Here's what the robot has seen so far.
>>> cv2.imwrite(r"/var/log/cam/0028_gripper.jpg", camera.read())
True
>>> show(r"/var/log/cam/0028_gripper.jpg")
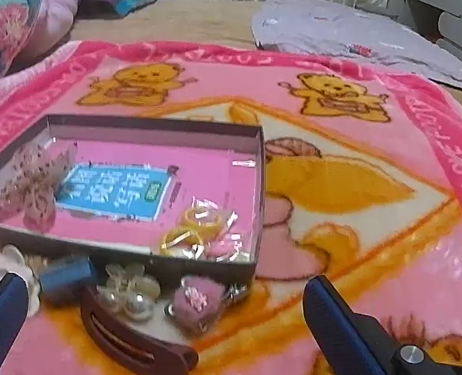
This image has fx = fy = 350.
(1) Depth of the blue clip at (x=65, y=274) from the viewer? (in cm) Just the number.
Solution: 24.0
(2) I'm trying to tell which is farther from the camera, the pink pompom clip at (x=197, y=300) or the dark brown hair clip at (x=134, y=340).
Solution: pink pompom clip
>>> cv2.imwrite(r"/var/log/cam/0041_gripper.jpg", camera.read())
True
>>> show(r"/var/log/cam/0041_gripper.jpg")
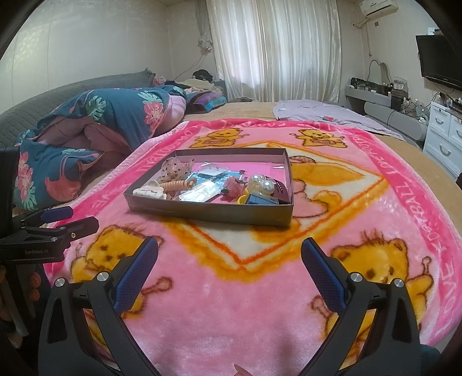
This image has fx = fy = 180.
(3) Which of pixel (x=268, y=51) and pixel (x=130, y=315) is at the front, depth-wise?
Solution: pixel (x=130, y=315)
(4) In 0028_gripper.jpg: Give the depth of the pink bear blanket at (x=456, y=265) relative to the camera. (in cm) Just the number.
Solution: 31.1
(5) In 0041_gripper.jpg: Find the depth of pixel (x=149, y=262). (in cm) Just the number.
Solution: 9.3
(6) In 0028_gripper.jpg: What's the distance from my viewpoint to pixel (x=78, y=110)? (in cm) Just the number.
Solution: 53.4
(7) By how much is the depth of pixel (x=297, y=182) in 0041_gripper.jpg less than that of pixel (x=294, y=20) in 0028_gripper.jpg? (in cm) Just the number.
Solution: 84.3
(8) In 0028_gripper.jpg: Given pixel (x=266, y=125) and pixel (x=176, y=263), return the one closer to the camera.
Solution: pixel (x=176, y=263)
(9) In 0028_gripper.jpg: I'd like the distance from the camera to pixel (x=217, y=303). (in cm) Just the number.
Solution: 24.3
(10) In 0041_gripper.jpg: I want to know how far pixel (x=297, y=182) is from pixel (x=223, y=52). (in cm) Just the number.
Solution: 284.7
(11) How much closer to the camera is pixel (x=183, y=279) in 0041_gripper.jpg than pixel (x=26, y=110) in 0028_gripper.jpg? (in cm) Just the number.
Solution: 35.4
